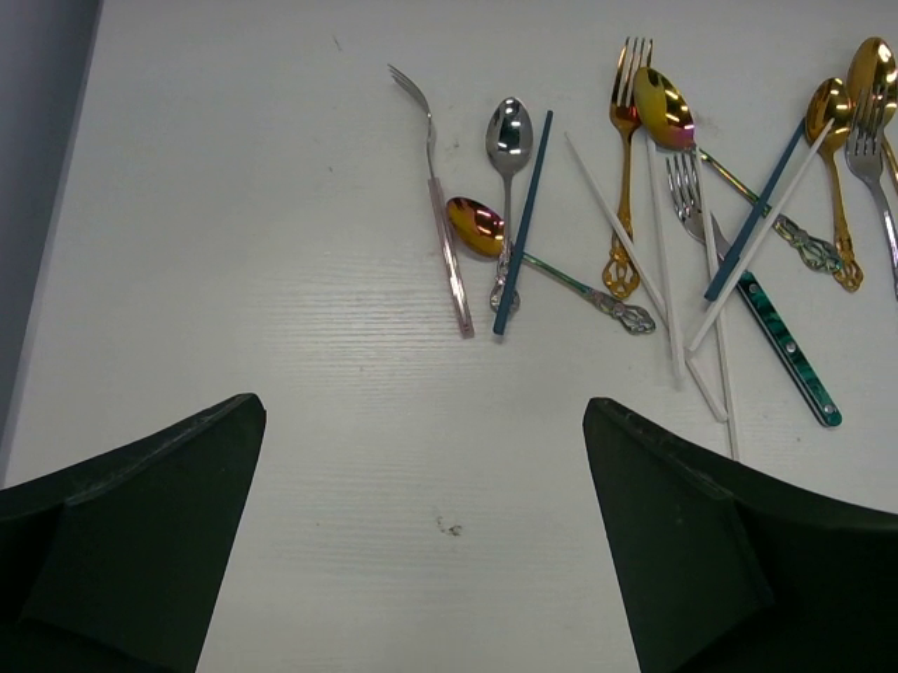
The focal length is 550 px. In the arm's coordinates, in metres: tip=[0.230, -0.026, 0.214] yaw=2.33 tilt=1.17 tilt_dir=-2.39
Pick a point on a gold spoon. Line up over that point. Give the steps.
Gold spoon: at (831, 104)
Spot straight below the gripper: (427, 464)
Offset right in the picture ≈ 0.295 m
Offset up in the picture ≈ 0.260 m
Picture right, in the arm's axes = (cos(yaw), sin(yaw)) = (cos(2.33), sin(2.33)) = (-0.688, 0.725)
Picture up, in the arm's axes = (-sin(yaw), cos(yaw)) = (-0.725, -0.688)
Move = offset right * picture right + offset up * picture up = 0.295 * (-0.688, 0.725) + 0.260 * (-0.725, -0.688) = (-0.391, 0.035) m
Goal = tip + move = (0.230, -0.026) + (-0.391, 0.035) = (-0.161, 0.009) m
Length of the move = sqrt((-0.391)^2 + 0.035^2) = 0.393 m
Lined up before the move (within 0.02 m)? 0.393 >= 0.02, so no
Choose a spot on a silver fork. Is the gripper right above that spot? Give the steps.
Silver fork: at (438, 202)
Spot straight below the gripper: (427, 464)
Offset right in the picture ≈ 0.005 m
Offset up in the picture ≈ 0.181 m
Picture right, in the arm's axes = (cos(yaw), sin(yaw)) = (cos(2.33), sin(2.33)) = (-0.688, 0.725)
Picture up, in the arm's axes = (-sin(yaw), cos(yaw)) = (-0.725, -0.688)
Move = offset right * picture right + offset up * picture up = 0.005 * (-0.688, 0.725) + 0.181 * (-0.725, -0.688) = (-0.135, -0.121) m
Goal = tip + move = (0.230, -0.026) + (-0.135, -0.121) = (0.095, -0.147) m
Length of the move = sqrt((-0.135)^2 + (-0.121)^2) = 0.181 m
Lined up (within 0.02 m)? 0.181 >= 0.02, so no
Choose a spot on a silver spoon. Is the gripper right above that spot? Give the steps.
Silver spoon: at (510, 132)
Spot straight below the gripper: (427, 464)
Offset right in the picture ≈ 0.055 m
Offset up in the picture ≈ 0.231 m
Picture right, in the arm's axes = (cos(yaw), sin(yaw)) = (cos(2.33), sin(2.33)) = (-0.688, 0.725)
Picture up, in the arm's axes = (-sin(yaw), cos(yaw)) = (-0.725, -0.688)
Move = offset right * picture right + offset up * picture up = 0.055 * (-0.688, 0.725) + 0.231 * (-0.725, -0.688) = (-0.205, -0.119) m
Goal = tip + move = (0.230, -0.026) + (-0.205, -0.119) = (0.025, -0.145) m
Length of the move = sqrt((-0.205)^2 + (-0.119)^2) = 0.237 m
Lined up (within 0.02 m)? 0.237 >= 0.02, so no
